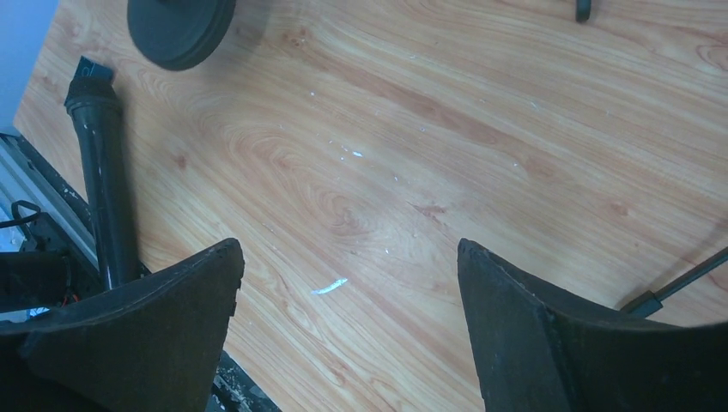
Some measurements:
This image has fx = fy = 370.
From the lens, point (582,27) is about 231 millimeters away.
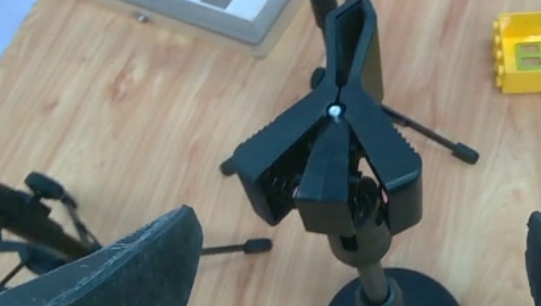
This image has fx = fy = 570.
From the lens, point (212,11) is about 572 millimeters away.
